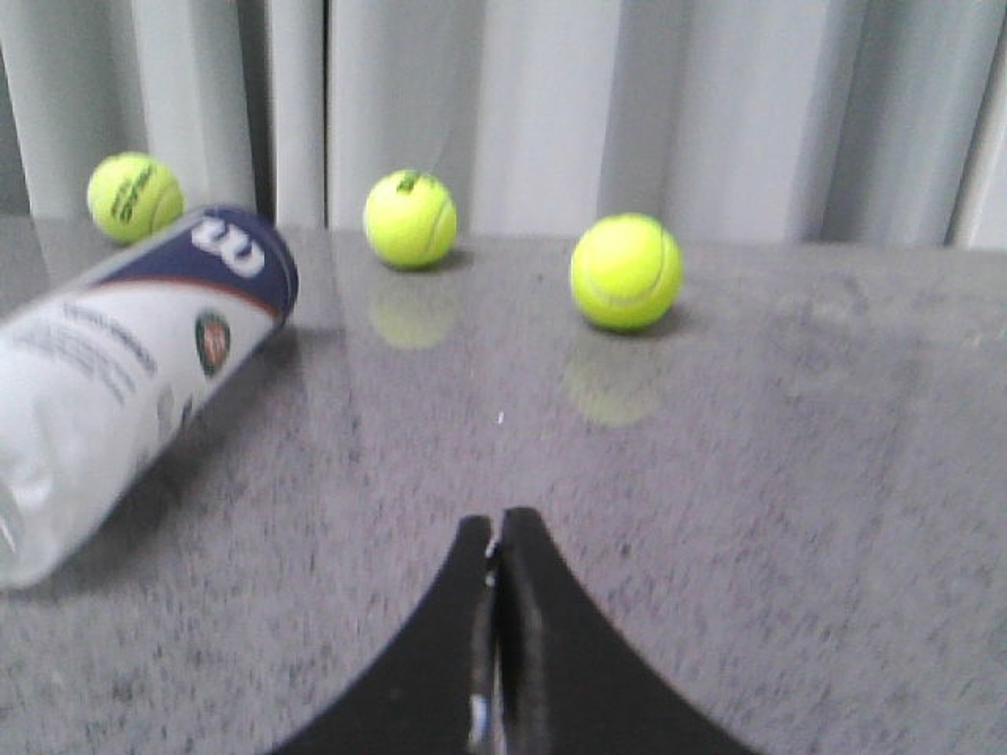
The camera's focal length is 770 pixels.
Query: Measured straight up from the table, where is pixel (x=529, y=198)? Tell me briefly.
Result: It's 31 millimeters up.
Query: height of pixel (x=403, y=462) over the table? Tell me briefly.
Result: It's 0 millimeters up.
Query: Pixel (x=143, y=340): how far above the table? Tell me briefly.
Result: Its height is 62 millimeters.
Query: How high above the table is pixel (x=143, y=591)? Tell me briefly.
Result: Its height is 0 millimeters.
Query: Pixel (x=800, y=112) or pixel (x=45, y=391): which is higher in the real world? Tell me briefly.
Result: Pixel (x=800, y=112) is higher.
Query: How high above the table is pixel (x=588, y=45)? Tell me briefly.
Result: Its height is 153 millimeters.
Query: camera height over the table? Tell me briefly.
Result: The camera is at 182 millimeters.
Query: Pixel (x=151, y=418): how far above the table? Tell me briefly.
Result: It's 39 millimeters up.
